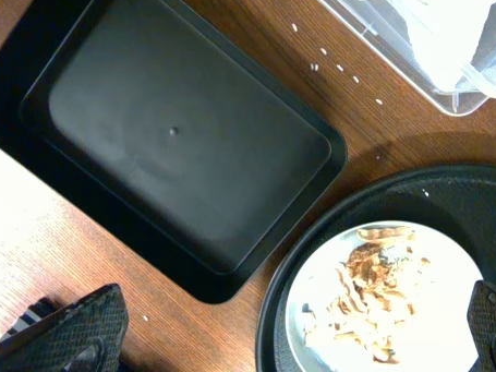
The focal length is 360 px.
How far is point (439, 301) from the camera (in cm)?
33.6
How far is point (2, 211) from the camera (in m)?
0.336
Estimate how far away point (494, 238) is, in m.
0.333
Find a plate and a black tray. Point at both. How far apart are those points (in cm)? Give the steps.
Plate: at (448, 277), depth ≈ 33.1 cm
Black tray: at (121, 99), depth ≈ 32.2 cm
Difference across the image ≈ 34.5 cm
Depth difference = 33.1 - 32.2 = 0.9 cm
Straight-line distance = √(difference across the image² + depth difference²) = √(34.5² + 0.9²) = 34.5 cm
